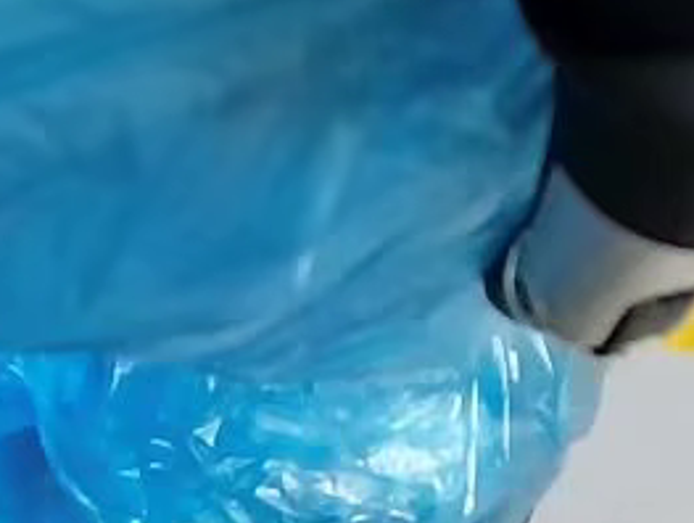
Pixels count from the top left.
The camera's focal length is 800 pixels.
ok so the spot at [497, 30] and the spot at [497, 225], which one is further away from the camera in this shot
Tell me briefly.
The spot at [497, 225], I'd say.
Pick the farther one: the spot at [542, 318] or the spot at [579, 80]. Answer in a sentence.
The spot at [542, 318] is further away.
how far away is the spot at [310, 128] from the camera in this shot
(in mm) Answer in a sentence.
The spot at [310, 128] sits about 116 millimeters away.
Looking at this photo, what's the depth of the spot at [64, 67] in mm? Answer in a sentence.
It's 116 millimeters away.
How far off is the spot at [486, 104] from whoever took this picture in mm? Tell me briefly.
Roughly 110 millimeters from the viewpoint.
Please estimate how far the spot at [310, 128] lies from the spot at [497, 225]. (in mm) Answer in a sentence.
I'd say 34 millimeters.
